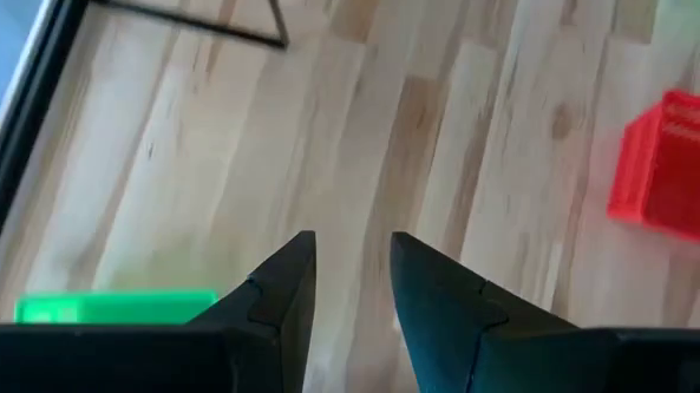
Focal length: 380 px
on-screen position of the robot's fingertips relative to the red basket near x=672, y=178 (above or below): below
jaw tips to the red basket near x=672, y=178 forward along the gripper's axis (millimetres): 227
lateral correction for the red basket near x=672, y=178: right
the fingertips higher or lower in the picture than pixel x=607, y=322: higher
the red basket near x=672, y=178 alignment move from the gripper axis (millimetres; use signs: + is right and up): (303, -57)
